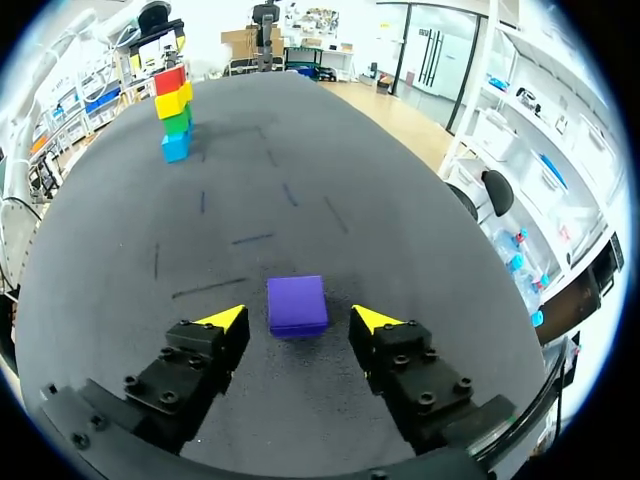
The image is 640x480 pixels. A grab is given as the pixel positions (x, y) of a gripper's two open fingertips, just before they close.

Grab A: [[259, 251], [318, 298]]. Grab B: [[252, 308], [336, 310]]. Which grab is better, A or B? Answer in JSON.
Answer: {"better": "B", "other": "finger_hits_object"}

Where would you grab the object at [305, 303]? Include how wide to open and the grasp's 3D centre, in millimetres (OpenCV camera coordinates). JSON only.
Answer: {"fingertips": [[254, 316], [334, 310]], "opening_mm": 50, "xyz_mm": [-8, 50, 124]}

